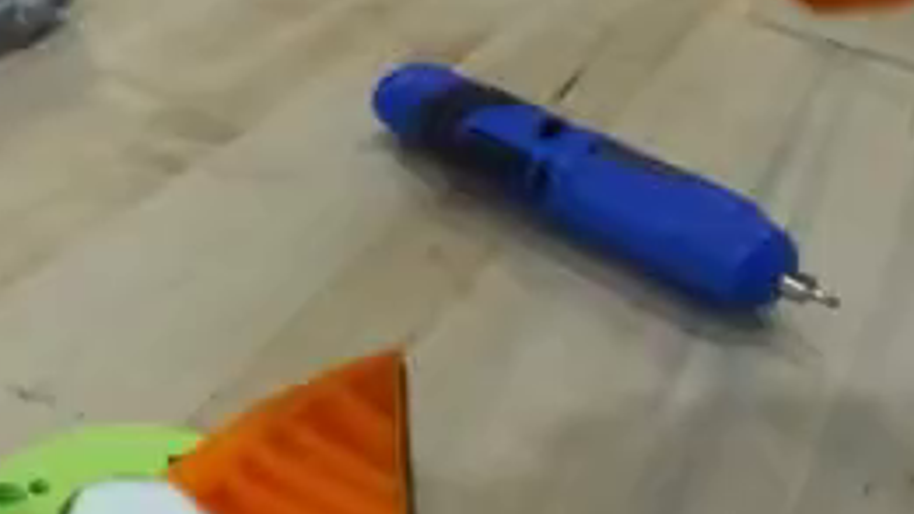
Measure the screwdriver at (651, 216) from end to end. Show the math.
True size ≈ 20.9 cm
Edge pixels: (378, 80), (811, 296)
Size in the image = √((811 − 378)² + (296 − 80)²) = 484 px
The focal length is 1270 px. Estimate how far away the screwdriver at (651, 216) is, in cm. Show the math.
Distance from the camera = focal length × true size / size in the image = 1270 × 20.9 / 484 = 54.8 cm
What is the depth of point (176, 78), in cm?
60.1
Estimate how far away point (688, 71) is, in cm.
69.6
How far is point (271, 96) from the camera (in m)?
0.60
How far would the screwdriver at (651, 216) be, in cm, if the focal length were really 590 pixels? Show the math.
Distance from the camera = focal length × true size / size in the image = 590 × 20.9 / 484 = 25.5 cm
